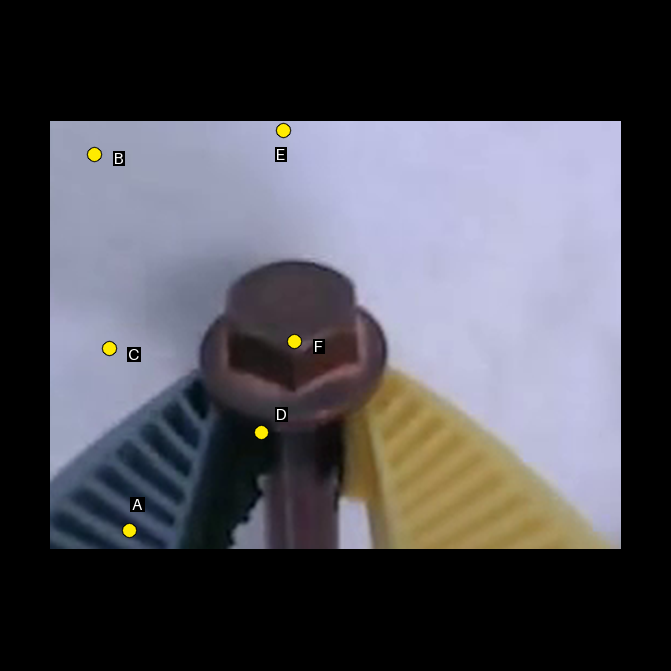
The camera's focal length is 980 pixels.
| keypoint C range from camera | 14 cm |
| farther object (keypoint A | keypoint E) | keypoint E |
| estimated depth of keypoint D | 12 cm |
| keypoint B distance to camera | 12 cm |
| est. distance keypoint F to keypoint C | 4 cm |
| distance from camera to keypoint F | 11 cm |
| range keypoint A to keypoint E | 5 cm |
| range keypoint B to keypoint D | 4 cm |
